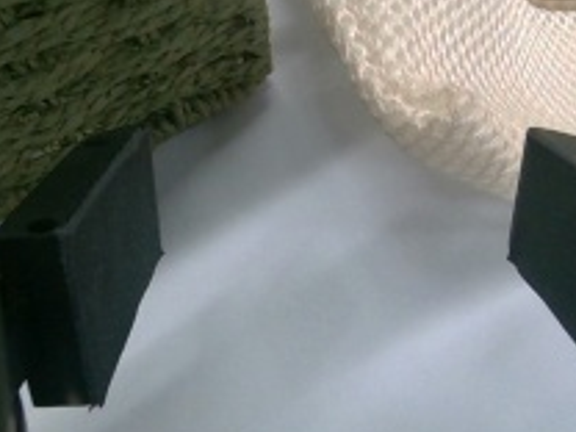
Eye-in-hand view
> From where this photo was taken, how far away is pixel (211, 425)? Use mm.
About 125 mm
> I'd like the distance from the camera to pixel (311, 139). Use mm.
About 160 mm
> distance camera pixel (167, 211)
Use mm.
About 149 mm
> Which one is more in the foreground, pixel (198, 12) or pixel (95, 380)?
Pixel (95, 380)
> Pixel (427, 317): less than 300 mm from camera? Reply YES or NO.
YES
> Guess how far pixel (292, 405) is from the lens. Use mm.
About 127 mm
